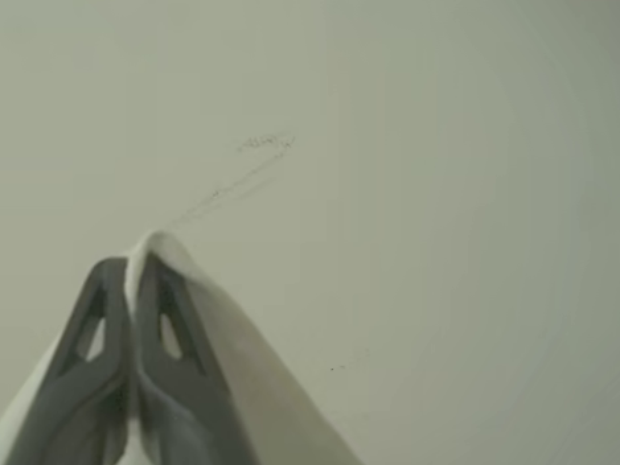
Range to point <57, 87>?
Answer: 341mm
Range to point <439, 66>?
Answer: 362mm
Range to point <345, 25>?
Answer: 366mm
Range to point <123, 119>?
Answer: 346mm
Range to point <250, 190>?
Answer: 354mm
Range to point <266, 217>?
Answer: 354mm
